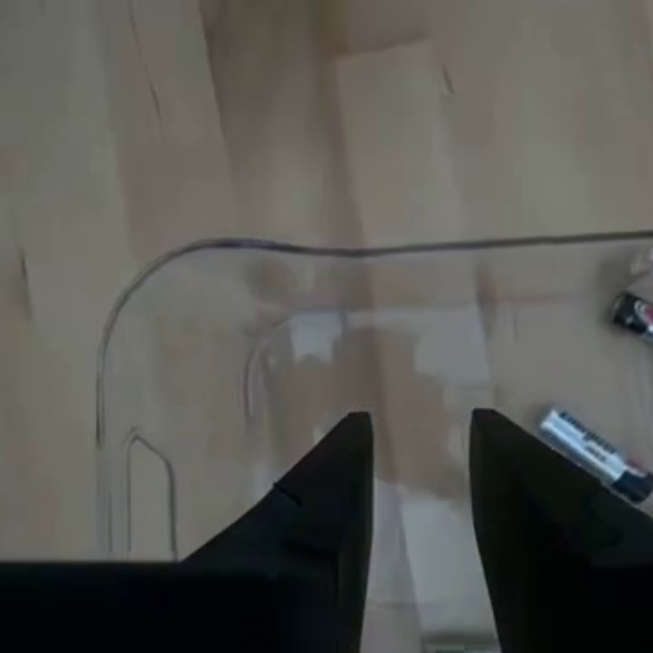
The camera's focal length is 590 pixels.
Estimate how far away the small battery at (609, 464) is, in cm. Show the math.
Real size ≈ 4.9 cm
Endpoints: (542, 417), (650, 494)
Size in the image = √((650 − 542)² + (494 − 417)²) = 133 px
Depth = focal length × real size ÷ size in the image = 590 × 4.9 ÷ 133 = 21.7 cm
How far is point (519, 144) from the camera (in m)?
0.242
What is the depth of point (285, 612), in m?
0.041
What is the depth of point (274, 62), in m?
0.246
